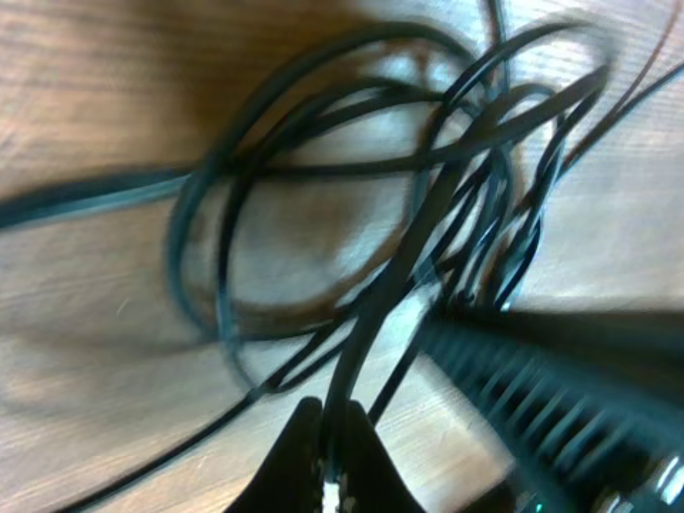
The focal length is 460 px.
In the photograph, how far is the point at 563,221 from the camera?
21.3cm

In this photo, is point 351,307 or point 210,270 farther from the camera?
point 351,307

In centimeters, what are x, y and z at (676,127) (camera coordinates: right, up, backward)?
(16.6, 6.4, -23.1)

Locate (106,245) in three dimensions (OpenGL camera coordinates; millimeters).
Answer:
(-49, 2, -94)

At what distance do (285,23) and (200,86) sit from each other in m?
0.02

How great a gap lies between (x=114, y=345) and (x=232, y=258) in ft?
0.11

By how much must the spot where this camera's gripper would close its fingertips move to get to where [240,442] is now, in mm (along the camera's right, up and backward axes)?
(-33, -31, -64)

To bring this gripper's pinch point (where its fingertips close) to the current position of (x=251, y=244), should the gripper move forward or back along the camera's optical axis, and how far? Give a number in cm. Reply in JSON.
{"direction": "forward", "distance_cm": 2.1}

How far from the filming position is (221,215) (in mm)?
106

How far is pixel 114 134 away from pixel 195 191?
20 millimetres

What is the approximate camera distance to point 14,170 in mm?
78

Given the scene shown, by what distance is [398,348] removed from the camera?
0.19 m

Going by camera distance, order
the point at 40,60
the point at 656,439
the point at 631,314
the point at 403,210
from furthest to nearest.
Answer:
1. the point at 403,210
2. the point at 631,314
3. the point at 656,439
4. the point at 40,60

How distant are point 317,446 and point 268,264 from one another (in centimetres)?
5.9

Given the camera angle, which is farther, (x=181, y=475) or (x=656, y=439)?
(x=181, y=475)

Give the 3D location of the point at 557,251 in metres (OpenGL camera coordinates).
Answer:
(0.106, 0.002, -0.228)

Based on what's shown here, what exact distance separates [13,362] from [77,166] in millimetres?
46

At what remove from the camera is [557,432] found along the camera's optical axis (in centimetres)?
11.0

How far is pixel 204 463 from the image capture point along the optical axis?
154mm

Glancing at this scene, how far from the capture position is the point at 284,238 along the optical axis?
0.12 m

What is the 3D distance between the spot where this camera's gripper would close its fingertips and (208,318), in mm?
45

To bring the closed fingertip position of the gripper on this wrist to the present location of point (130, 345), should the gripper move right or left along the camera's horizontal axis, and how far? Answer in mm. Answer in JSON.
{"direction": "left", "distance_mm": 49}

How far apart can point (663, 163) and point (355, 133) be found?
0.21 metres

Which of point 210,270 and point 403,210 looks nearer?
point 210,270

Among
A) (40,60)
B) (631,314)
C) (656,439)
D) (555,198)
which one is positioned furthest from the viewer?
(555,198)

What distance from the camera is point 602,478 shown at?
107mm

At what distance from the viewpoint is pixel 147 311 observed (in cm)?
10.9
